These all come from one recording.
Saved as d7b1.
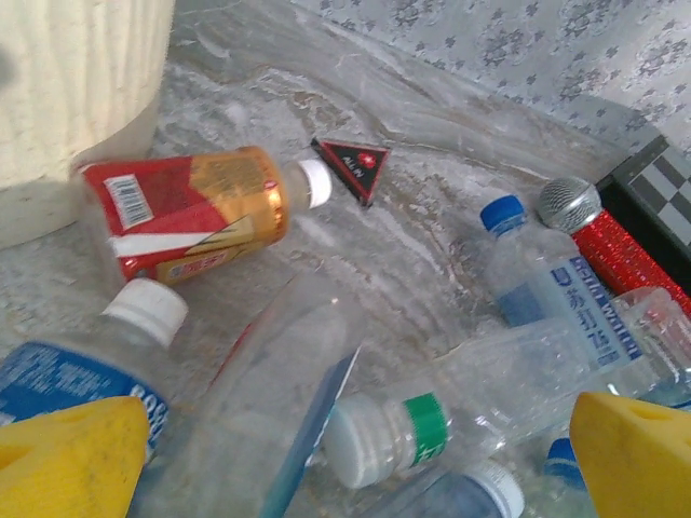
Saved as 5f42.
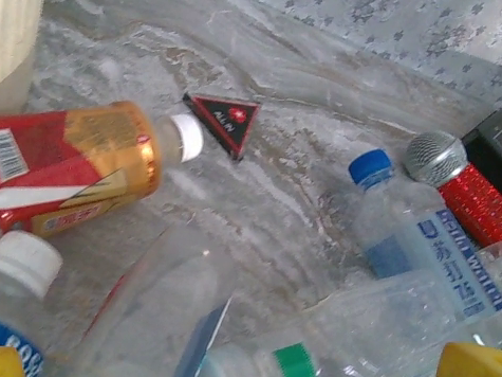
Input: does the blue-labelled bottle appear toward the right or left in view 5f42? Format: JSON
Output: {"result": "right"}
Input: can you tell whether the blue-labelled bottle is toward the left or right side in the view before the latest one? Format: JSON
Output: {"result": "right"}
